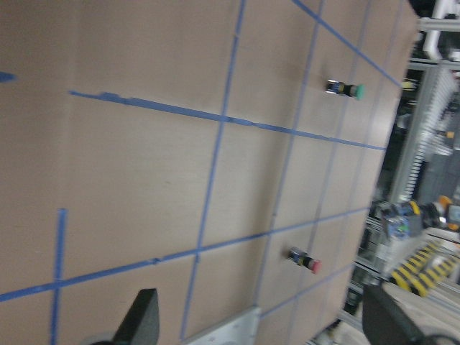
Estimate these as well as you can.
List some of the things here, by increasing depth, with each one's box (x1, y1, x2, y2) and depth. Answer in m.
1. small bottle with green cap: [326, 80, 365, 100]; 0.794 m
2. small bottle with red cap: [288, 247, 321, 274]; 0.889 m

